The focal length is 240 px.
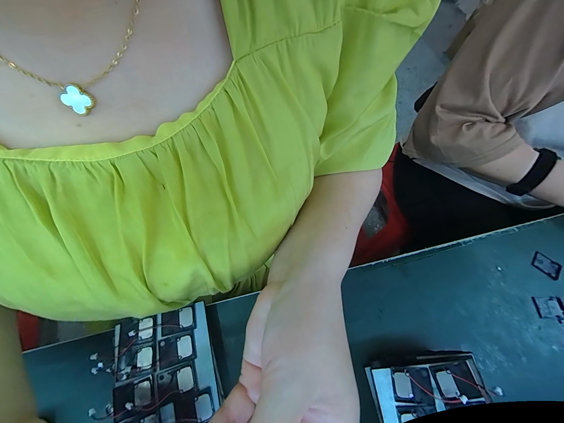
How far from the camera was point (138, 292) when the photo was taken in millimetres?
153

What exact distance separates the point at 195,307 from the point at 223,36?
0.23m

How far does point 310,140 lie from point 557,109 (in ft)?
1.43

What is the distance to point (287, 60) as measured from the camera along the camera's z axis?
0.431 feet

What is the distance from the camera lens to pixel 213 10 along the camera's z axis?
0.12 m

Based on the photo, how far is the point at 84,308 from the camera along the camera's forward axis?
15.2 centimetres

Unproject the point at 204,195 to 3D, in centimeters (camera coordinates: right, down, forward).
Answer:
(-4.8, -1.0, 14.6)

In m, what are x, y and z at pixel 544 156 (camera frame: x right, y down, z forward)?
(0.396, -0.083, 0.359)

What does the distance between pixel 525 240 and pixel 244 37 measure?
422mm

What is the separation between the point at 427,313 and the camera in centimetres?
27.3

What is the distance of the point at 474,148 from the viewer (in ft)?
1.25

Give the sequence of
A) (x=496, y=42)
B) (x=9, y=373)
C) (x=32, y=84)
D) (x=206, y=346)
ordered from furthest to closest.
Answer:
(x=496, y=42) → (x=206, y=346) → (x=9, y=373) → (x=32, y=84)

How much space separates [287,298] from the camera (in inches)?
5.25

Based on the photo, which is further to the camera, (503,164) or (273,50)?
(503,164)

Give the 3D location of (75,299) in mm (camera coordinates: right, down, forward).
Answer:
(-126, 54, 145)

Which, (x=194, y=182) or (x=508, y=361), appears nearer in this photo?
(x=194, y=182)

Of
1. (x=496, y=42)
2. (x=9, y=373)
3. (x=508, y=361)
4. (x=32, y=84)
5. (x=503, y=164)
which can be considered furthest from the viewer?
(x=503, y=164)

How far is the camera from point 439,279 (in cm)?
29.2

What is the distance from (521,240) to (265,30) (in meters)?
0.41

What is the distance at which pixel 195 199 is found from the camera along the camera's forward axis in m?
0.15

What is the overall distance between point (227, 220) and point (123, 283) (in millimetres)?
75

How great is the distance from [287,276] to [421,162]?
53.9 cm

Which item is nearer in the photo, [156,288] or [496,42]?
[156,288]
